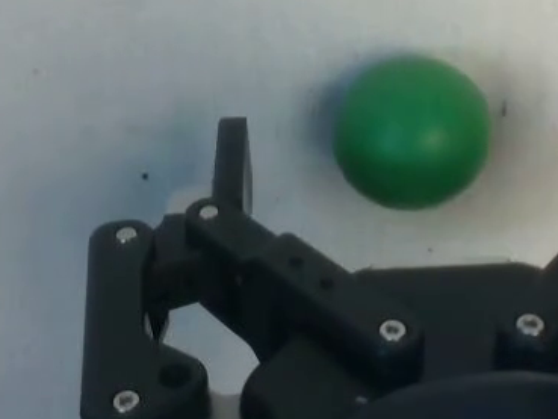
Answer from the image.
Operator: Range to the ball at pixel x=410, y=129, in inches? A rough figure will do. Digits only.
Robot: 9
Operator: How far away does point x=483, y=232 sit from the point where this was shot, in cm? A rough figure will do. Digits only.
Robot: 30
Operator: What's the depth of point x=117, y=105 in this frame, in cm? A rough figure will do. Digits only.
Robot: 28
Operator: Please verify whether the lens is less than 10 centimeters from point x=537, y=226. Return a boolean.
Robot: false
